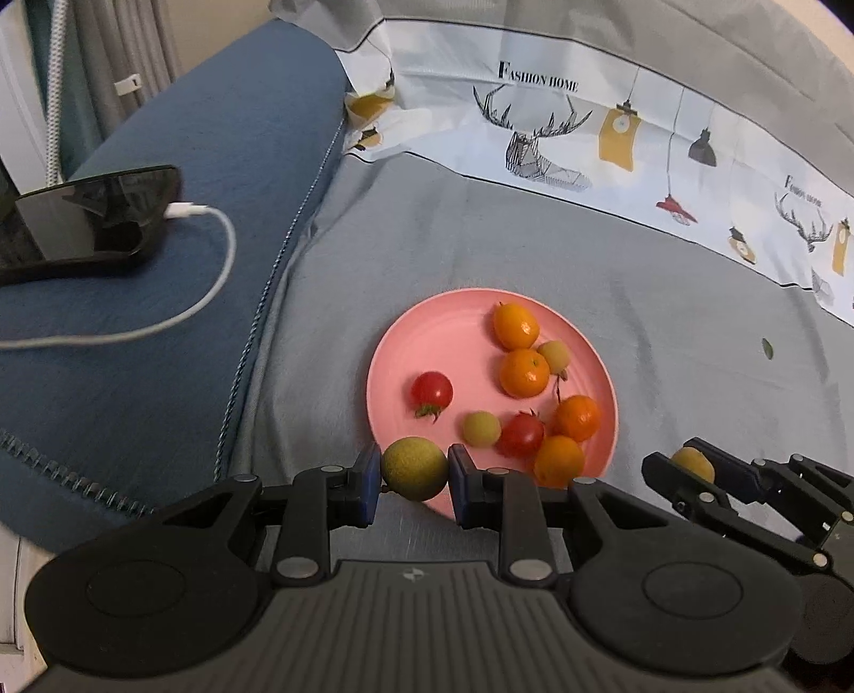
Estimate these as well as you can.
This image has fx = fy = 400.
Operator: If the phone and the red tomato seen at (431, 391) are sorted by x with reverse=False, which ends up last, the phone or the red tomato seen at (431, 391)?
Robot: the red tomato
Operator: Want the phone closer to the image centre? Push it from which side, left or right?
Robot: left
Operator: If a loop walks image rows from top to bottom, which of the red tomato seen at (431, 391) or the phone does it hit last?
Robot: the red tomato
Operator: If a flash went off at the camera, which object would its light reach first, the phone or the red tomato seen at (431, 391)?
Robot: the phone
